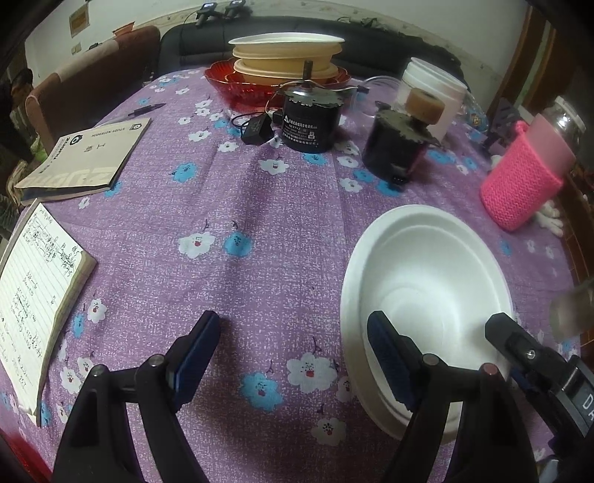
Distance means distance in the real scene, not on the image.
What is the distance between point (339, 210) and point (251, 102), measured point to point?

About 17.3 centimeters

camera to point (209, 196) distance pls

About 16.9 centimeters

What's the z-distance of point (339, 210) from the camera?

About 17.2 centimeters

Work out which of point (353, 197) and point (455, 394) is closer to the camera.

Point (455, 394)

Where along the depth axis is point (256, 396), counting from the camera?

About 10.6 centimeters

At what distance from the camera does point (251, 102) appear?

About 22.3 centimeters

